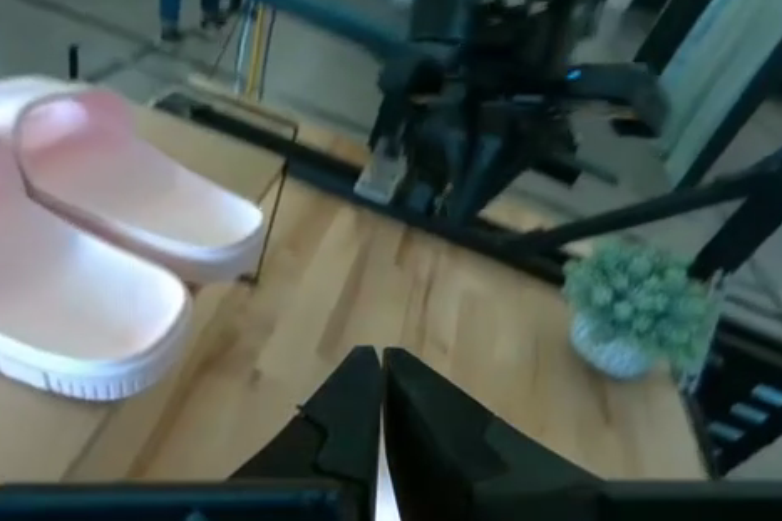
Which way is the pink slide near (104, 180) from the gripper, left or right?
Left.
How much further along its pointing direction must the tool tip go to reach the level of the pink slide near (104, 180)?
About 23.2 centimetres.
